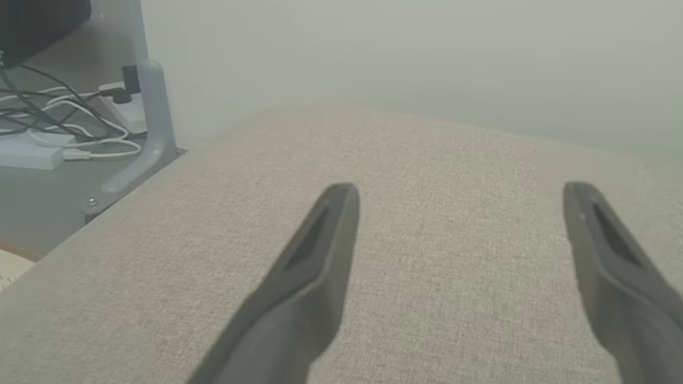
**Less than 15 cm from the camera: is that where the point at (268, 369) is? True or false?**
true

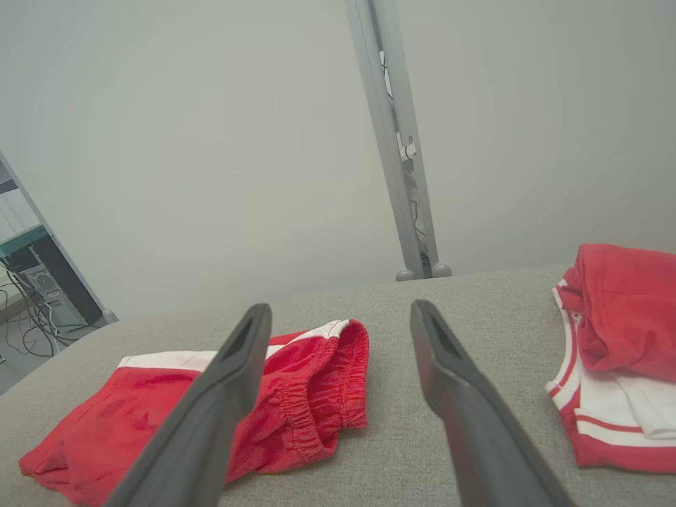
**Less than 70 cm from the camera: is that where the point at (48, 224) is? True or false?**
false

